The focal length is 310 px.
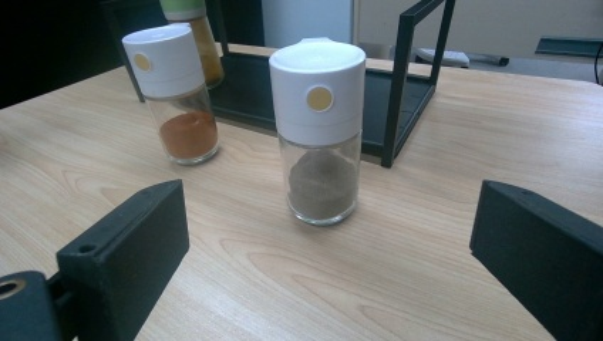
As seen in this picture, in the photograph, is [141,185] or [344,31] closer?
[141,185]

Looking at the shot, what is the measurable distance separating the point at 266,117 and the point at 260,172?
10.3cm

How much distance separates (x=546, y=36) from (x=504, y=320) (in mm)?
1590

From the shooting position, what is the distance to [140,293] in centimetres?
6.9

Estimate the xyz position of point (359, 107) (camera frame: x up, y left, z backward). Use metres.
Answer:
(0.040, -0.037, -0.197)

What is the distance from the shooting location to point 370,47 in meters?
1.92

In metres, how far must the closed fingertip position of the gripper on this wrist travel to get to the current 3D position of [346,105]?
0.09

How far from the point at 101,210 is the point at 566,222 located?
0.32 m

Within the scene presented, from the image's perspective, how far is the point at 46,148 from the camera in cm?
39.4

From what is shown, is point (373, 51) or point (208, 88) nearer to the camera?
point (208, 88)

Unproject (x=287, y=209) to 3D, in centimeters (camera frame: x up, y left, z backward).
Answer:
(-3.5, 1.2, -27.7)

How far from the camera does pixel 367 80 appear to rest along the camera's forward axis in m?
0.47

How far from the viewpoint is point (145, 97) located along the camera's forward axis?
29.0cm

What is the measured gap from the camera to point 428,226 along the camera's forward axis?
0.819 feet

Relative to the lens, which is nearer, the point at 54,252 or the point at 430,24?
the point at 54,252

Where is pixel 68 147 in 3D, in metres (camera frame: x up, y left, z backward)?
(0.030, 0.296, -0.391)

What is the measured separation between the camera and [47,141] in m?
0.41

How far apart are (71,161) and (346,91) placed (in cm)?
34.8

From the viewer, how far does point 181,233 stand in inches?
3.56

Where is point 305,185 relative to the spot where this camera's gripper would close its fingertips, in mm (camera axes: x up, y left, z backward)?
(-4, 6, -116)

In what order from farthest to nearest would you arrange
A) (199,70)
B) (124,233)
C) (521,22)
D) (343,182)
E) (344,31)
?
(344,31) → (521,22) → (199,70) → (343,182) → (124,233)

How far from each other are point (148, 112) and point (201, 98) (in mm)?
203

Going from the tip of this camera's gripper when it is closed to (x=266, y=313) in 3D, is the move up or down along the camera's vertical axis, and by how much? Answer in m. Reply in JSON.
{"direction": "down", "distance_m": 0.085}

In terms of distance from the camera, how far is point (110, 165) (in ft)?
1.13

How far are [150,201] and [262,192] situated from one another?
22.0 cm

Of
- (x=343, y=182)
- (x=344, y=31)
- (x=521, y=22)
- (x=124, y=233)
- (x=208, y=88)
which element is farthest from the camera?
(x=344, y=31)

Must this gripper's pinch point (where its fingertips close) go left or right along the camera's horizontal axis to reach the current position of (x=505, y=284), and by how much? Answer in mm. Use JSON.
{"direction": "right", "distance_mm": 48}
